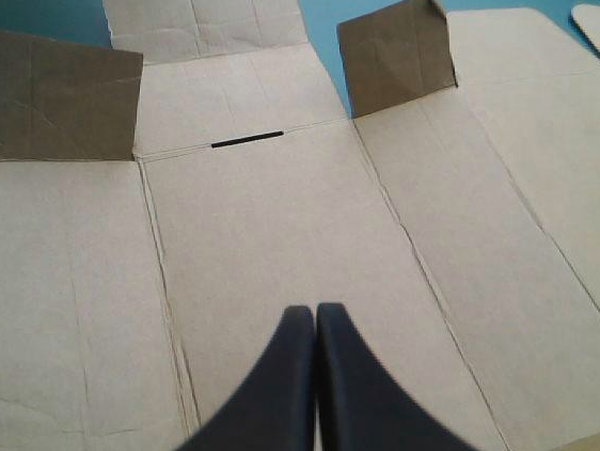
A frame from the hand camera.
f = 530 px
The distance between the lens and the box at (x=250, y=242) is 37.8 cm.
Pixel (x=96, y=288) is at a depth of 35.2 cm.
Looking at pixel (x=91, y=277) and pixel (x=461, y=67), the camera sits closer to pixel (x=91, y=277).
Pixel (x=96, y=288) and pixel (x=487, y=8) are 45.7 cm apart.
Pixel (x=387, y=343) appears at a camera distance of 34.8 cm.
